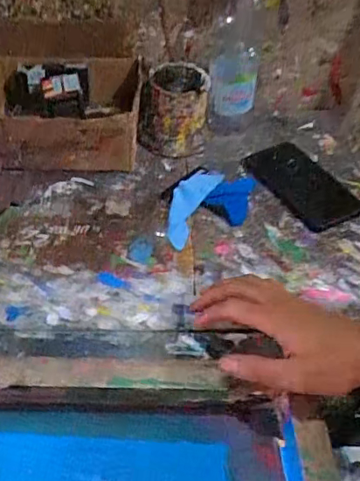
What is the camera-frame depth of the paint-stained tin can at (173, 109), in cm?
69.8
